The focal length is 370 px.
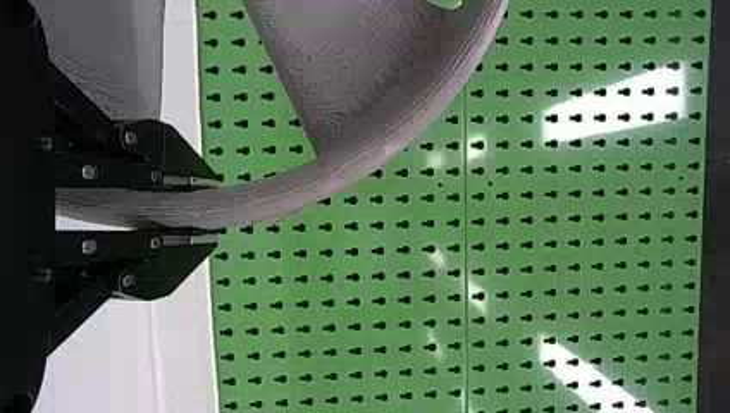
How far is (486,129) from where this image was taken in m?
0.718

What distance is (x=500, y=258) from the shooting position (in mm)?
733

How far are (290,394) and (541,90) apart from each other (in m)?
0.771

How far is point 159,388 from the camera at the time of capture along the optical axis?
1.697 ft

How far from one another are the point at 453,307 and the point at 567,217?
288 mm

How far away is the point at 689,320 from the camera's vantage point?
750mm

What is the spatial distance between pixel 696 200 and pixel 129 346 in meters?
1.014

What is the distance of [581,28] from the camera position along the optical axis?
0.715m

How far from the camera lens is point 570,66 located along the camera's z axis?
0.719 metres

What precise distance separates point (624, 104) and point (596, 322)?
1.443 ft

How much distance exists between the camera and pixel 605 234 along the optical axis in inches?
29.10

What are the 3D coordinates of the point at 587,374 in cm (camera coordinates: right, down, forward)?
(44.9, 33.4, 74.7)

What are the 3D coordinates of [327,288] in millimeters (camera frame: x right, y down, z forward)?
(-75, 151, 719)

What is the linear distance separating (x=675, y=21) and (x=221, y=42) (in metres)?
0.869

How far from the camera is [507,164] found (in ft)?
2.377

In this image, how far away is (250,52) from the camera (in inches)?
27.00

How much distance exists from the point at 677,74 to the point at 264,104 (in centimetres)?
79.7

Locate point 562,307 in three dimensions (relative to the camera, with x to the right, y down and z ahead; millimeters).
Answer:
(392, 195, 741)
